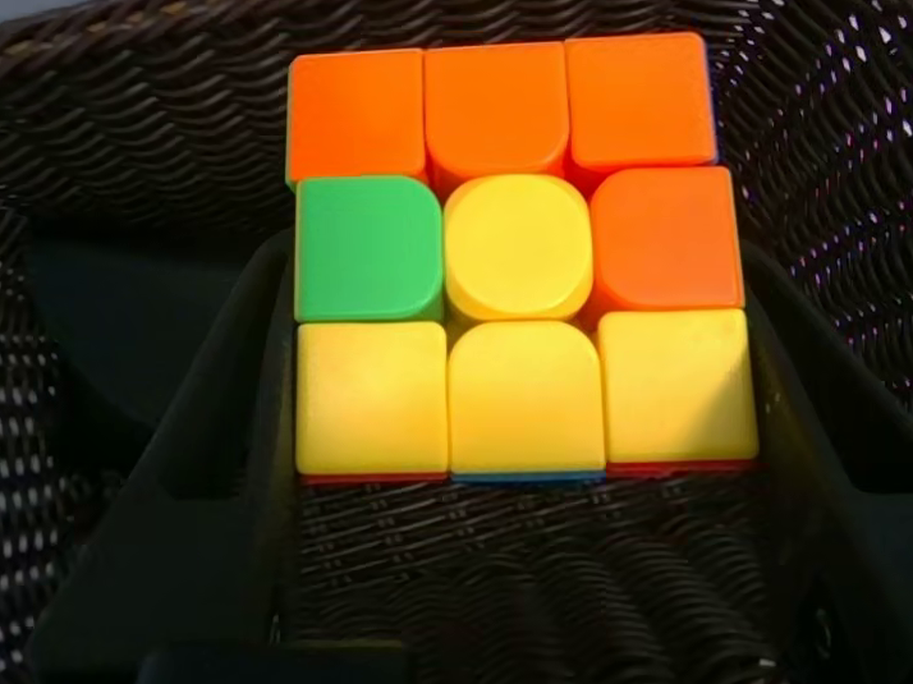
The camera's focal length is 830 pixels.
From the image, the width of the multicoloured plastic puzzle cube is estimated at 5.8 cm.
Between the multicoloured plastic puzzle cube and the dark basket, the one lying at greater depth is the dark basket.
